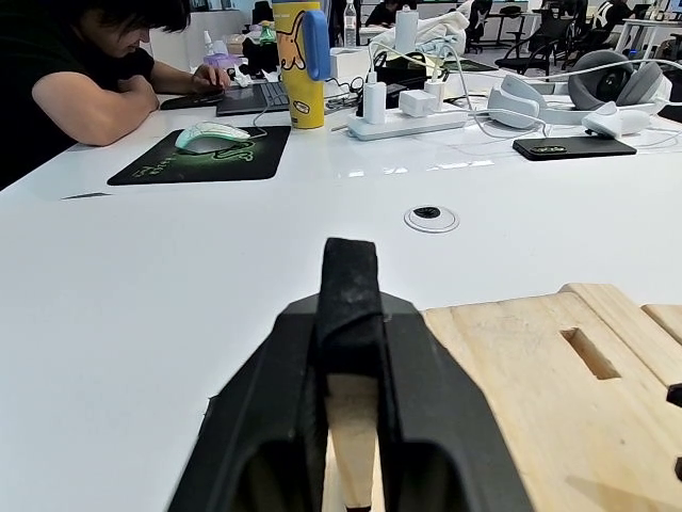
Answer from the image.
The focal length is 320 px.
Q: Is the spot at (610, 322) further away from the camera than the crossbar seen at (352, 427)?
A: yes
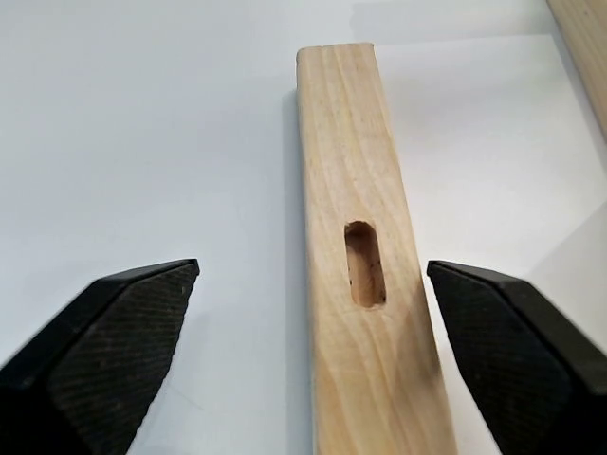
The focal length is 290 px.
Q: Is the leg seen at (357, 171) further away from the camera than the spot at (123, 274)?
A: yes
